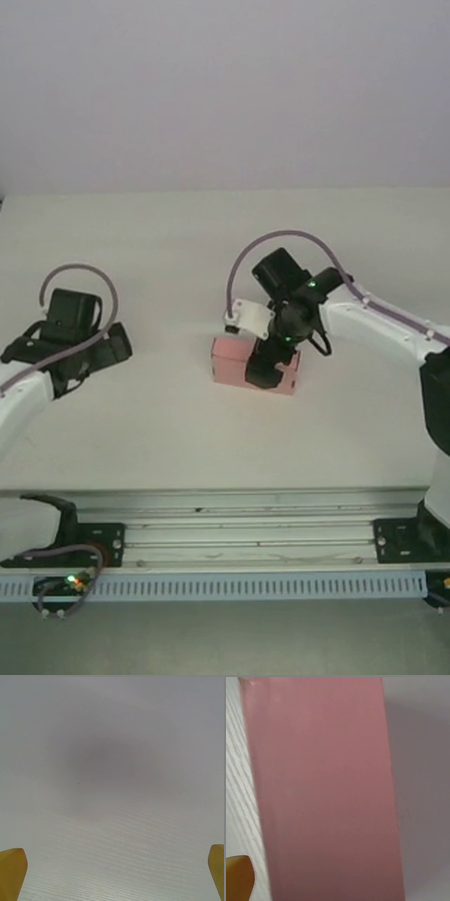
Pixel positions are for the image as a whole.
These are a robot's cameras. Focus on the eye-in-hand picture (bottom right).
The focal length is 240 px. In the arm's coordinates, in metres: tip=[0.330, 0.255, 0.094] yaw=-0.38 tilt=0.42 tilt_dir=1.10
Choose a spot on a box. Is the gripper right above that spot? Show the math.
Box: at (321, 782)
Spot straight below the gripper: (368, 865)
Offset right in the picture: about -0.013 m
Offset up in the picture: about 0.035 m
Picture right, in the arm's axes = (cos(yaw), sin(yaw)) = (cos(-0.38), sin(-0.38)) = (0.929, -0.371)
Picture up, in the arm's axes = (-sin(yaw), cos(yaw)) = (0.371, 0.929)
Move = offset right * picture right + offset up * picture up = -0.013 * (0.929, -0.371) + 0.035 * (0.371, 0.929) = (0.001, 0.037) m
Goal = tip + move = (0.330, 0.255) + (0.001, 0.037) = (0.331, 0.292) m
Distance to move = sqrt(0.001^2 + 0.037^2) = 0.037 m
Lined up (within 0.02 m)? 0.037 >= 0.02, so no
